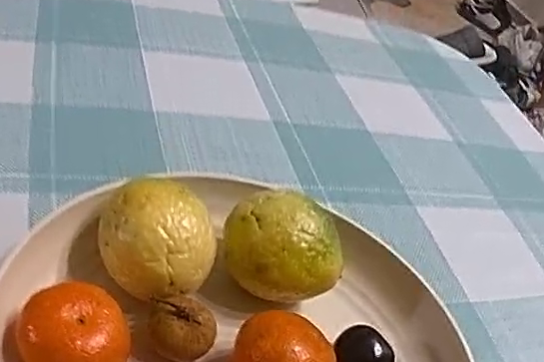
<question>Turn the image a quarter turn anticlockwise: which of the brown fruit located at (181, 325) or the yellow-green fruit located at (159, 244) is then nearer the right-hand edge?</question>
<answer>The brown fruit</answer>
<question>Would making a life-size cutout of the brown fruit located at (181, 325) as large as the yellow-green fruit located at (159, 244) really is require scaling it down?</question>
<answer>No</answer>
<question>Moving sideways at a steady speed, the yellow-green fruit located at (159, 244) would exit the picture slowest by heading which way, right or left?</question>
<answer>Right</answer>
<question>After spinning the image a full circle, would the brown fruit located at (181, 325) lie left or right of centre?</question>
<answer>Left</answer>
